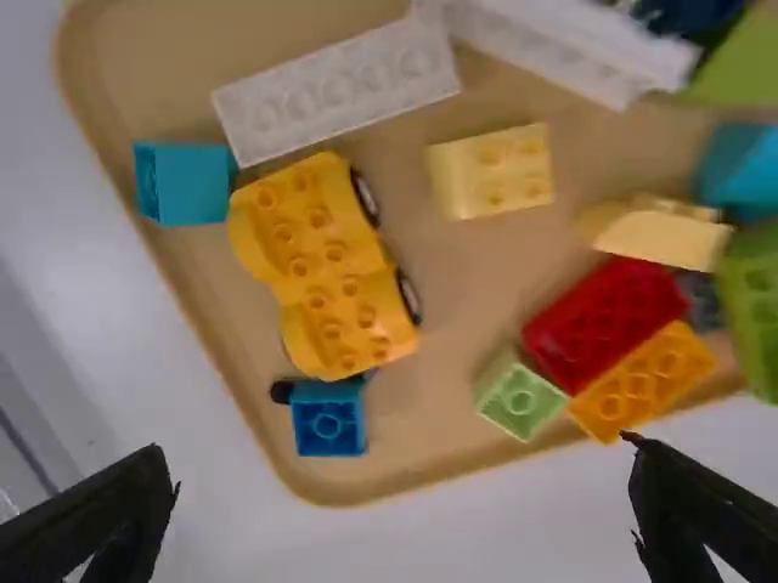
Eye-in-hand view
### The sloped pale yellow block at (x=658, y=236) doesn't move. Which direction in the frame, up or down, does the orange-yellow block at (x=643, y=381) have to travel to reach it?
Up

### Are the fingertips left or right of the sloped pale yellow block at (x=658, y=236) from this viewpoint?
Left

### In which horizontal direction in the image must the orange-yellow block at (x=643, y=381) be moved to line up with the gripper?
Left

